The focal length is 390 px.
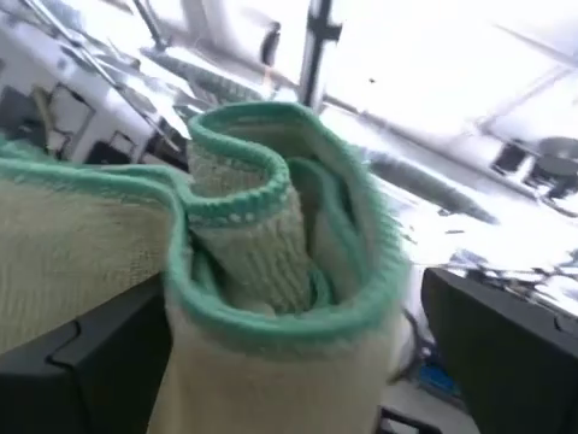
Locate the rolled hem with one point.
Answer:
[277, 261]

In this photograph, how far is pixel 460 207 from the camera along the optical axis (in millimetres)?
4622

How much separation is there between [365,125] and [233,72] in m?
1.658

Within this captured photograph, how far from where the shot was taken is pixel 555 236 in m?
4.385

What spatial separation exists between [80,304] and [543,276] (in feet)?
17.042

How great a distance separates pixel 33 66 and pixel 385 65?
397.7 cm

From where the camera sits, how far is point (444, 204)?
4.686m

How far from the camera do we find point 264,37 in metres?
3.941

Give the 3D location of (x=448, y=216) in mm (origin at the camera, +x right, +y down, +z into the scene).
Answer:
(1894, -6, 4746)

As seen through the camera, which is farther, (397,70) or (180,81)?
(180,81)

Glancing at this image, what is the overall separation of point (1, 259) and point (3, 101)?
16.510 feet

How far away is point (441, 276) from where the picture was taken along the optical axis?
3.98 inches

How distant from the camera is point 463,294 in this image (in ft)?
0.298

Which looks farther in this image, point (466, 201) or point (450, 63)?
point (466, 201)

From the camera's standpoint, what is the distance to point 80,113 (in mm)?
4616

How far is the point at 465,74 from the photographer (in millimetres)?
3343

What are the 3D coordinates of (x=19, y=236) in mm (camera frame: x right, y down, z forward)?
(-67, 5, 93)

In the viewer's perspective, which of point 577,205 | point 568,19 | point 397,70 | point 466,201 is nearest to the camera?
point 568,19
